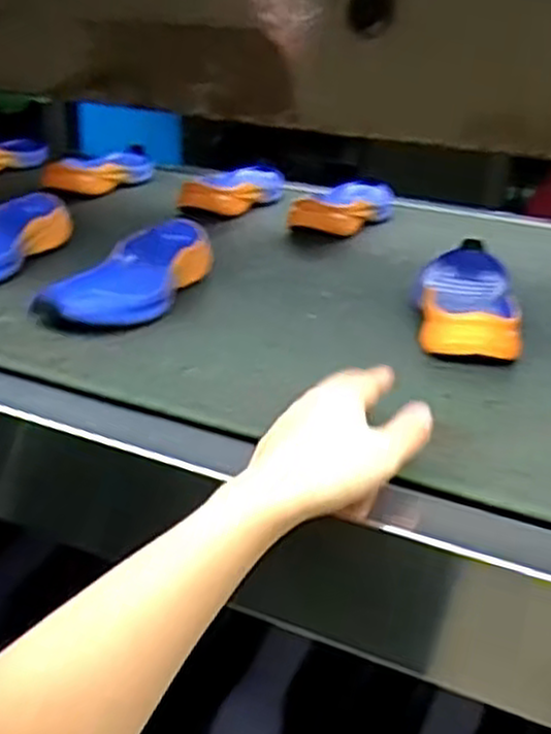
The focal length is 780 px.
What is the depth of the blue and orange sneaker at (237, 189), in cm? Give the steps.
Edge pixels: (177, 204), (285, 183)
Actual span across the line of sight ≈ 15.0 cm
Span in the image = sqrt((285 - 177)^2 + (204 - 183)^2) = 110 px
Depth = focal length * actual span / span in the image = 780 * 15.0 / 110 = 106.4 cm
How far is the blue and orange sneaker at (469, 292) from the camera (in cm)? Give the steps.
Edge pixels: (469, 238), (469, 358)
Actual span across the line of sight ≈ 11.0 cm
Span in the image = 358 - 238 = 120 px
Depth = focal length * actual span / span in the image = 780 * 11.0 / 120 = 71.5 cm
